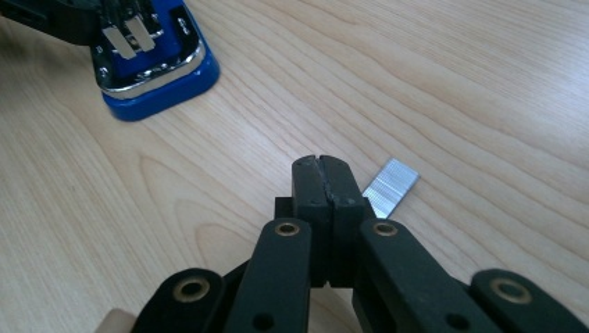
Input: What's the camera's distance to the surface at (291, 231), in m? Round it. Answer in a sentence.
Output: I'd estimate 0.07 meters.
Input: closer to camera: the surface at (300, 164) or the surface at (43, 46)? Answer in a sentence.
Output: It looks like the surface at (300, 164) is nearer.
Input: Straight-line distance, the surface at (564, 86) to the surface at (27, 305), in m? Round it. Answer in a sentence.
Output: They're about 0.23 meters apart.
Input: What's the distance from my viewpoint to the surface at (28, 193), in m? Round it. Tell me briefly.
Output: 0.13 meters from the camera.
Input: From the camera's point of view, is the surface at (564, 86) or the surface at (27, 305) farther away? Tell me briefly.
Output: The surface at (564, 86).
Input: The surface at (300, 164) from the surface at (28, 193), distance, in m? Round it. Tell me briefly.
Output: Roughly 0.13 meters in a straight line.
Input: Please give distance of the surface at (43, 46) from the surface at (245, 179). I need it in m. Round it. Tell me briefly.
Output: Around 0.17 meters, point to point.
Input: camera to the surface at (245, 179) distance pls
I need it in m. Round it. Tell me briefly.
Output: 0.13 meters or so.
